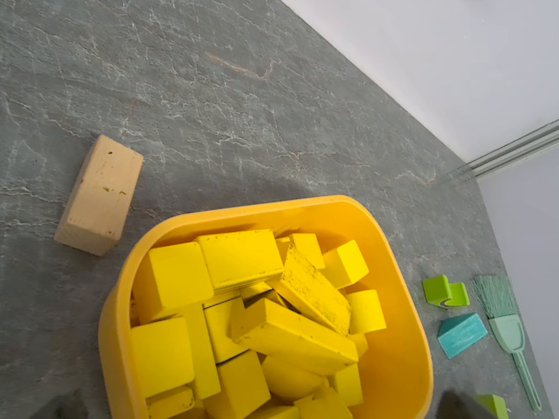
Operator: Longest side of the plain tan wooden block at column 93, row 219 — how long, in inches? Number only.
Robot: 2.5
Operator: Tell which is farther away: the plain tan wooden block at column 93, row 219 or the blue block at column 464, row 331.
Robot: blue block
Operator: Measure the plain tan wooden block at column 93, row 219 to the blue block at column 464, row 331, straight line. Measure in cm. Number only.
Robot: 44.3
